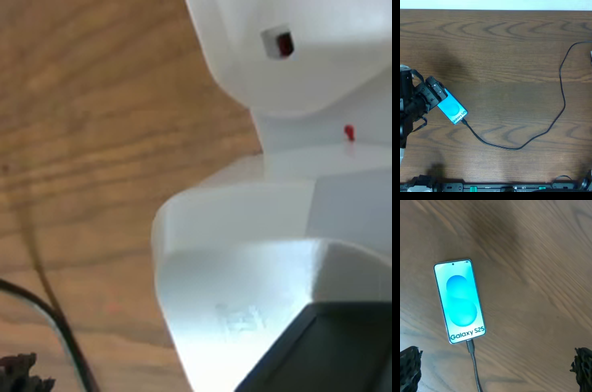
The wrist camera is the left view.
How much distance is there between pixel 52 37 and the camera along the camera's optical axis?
0.170 meters

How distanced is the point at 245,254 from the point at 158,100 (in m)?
0.086

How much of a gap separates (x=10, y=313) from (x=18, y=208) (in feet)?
0.212

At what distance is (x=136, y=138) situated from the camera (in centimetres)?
16.6

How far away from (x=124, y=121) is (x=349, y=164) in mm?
99

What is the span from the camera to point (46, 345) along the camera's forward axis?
248mm

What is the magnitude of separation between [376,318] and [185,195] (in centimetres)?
4.2

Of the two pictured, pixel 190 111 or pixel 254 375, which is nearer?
pixel 254 375

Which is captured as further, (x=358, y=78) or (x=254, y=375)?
(x=358, y=78)

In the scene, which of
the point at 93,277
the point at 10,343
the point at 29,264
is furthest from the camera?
the point at 10,343

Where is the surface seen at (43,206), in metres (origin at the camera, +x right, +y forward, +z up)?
(-0.056, 0.207, -0.004)

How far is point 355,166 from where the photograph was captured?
0.078 m

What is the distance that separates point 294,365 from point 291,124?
0.178 ft

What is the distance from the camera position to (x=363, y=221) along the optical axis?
6.9 centimetres

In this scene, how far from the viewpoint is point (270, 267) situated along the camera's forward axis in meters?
0.077

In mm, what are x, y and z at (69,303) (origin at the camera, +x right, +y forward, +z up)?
(-50, 223, -44)

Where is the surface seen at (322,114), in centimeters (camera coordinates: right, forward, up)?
(2.4, 9.7, 1.5)

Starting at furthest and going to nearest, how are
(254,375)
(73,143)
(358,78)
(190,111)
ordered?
(73,143) → (190,111) → (358,78) → (254,375)

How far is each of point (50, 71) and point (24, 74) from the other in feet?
0.043

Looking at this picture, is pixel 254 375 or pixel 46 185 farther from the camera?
pixel 46 185

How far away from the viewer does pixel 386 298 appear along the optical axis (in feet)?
0.216

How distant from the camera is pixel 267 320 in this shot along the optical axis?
0.081 m

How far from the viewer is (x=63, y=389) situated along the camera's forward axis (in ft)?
0.836
